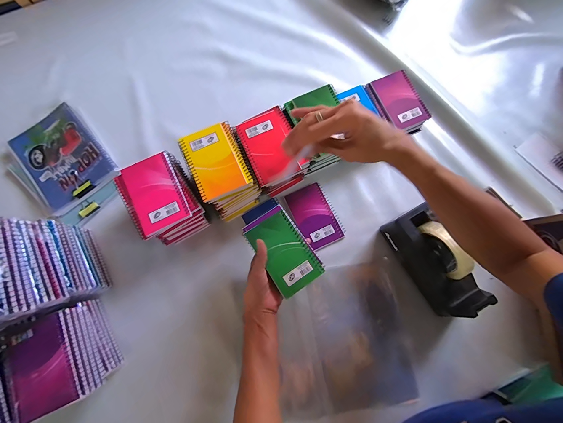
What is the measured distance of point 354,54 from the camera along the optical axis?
62.6 centimetres

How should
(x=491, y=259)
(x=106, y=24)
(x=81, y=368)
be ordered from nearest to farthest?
(x=491, y=259)
(x=81, y=368)
(x=106, y=24)

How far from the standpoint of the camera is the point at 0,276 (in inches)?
11.90

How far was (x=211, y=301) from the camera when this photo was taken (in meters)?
0.501

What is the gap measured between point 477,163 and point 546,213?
0.170 m

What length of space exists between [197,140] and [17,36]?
0.655 m

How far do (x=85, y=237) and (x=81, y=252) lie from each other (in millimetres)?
41

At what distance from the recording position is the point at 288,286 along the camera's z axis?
406 mm

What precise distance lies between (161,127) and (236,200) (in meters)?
0.271

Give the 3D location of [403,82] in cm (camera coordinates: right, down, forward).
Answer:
(27.2, -28.7, 55.5)

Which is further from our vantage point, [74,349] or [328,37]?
[328,37]

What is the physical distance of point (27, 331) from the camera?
37.0 centimetres

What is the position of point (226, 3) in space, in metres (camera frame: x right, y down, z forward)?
(-0.148, -0.555, 0.664)

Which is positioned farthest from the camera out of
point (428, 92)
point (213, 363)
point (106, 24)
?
point (106, 24)

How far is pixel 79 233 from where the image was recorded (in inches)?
19.05

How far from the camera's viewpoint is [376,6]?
65.5cm

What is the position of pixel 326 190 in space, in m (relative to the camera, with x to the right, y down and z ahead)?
(0.099, -0.047, 0.550)

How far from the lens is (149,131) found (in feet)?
1.884

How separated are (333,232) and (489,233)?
0.879 feet

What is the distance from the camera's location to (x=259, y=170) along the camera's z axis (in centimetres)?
45.4

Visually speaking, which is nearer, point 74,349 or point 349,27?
point 74,349

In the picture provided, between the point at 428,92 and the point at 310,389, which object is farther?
the point at 428,92

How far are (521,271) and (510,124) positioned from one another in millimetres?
474
